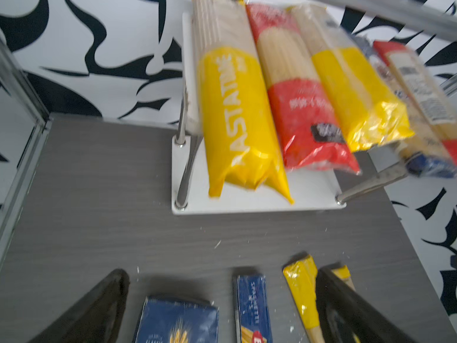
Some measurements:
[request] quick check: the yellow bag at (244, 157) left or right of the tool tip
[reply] Right.
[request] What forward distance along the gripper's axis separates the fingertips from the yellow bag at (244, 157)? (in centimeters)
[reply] 7.2 cm.
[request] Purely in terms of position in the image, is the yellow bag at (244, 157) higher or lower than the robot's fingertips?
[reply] Higher.
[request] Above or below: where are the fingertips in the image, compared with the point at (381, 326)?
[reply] Above.
